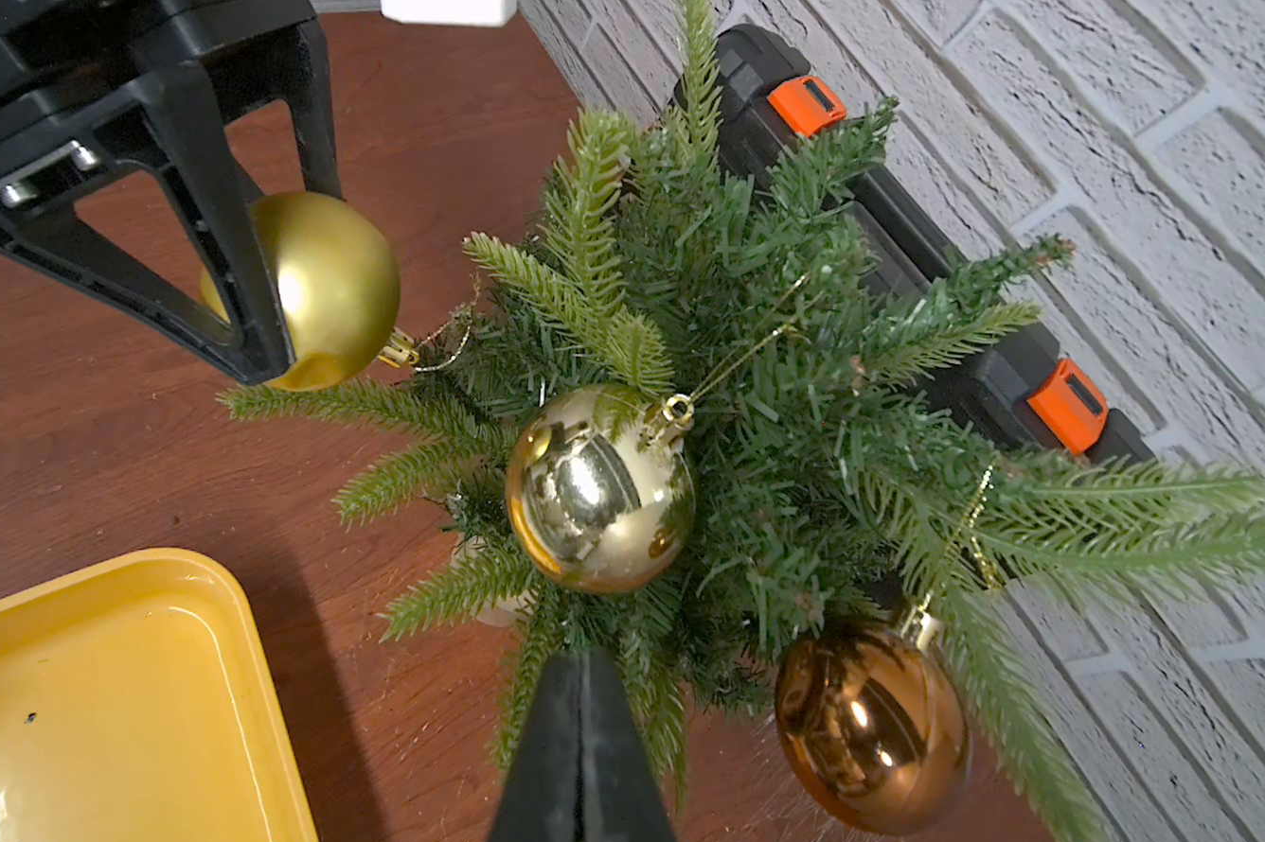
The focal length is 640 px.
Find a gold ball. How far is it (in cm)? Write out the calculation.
Pixel: (597, 471)
Edges: (506, 488), (692, 488)
Span in the image = 692 - 506 = 186 px
Real span ≈ 5.5 cm
Depth = focal length * real span / span in the image = 640 * 5.5 / 186 = 18.9 cm
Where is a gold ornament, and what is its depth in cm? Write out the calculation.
Pixel: (875, 739)
Edges: (787, 758), (959, 703)
Span in the image = sqrt((959 - 787)^2 + (758 - 703)^2) = 181 px
Real span ≈ 4.7 cm
Depth = focal length * real span / span in the image = 640 * 4.7 / 181 = 16.6 cm
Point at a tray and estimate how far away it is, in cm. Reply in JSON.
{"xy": [55, 759], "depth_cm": 33.3}
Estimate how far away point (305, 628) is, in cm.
40.4
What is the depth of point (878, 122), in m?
0.220
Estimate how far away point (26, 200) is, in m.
0.150
